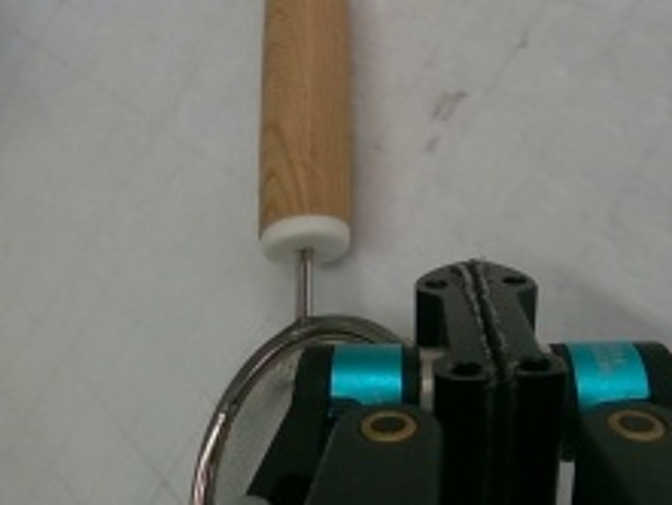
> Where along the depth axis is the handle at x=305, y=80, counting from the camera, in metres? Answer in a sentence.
The estimated depth of the handle at x=305, y=80 from the camera is 0.158 m.
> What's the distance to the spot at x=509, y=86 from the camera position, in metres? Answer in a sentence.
Looking through the camera, the spot at x=509, y=86 is about 0.142 m away.
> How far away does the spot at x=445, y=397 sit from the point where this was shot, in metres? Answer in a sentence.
The picture puts the spot at x=445, y=397 at a depth of 0.075 m.
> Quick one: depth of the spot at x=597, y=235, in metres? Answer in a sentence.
The spot at x=597, y=235 has a depth from the camera of 0.120 m.
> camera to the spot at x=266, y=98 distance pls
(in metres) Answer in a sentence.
Seen from the camera, the spot at x=266, y=98 lies at a depth of 0.162 m.
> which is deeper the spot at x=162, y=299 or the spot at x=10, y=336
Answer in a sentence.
For the spot at x=162, y=299 versus the spot at x=10, y=336, the deeper object is the spot at x=10, y=336.
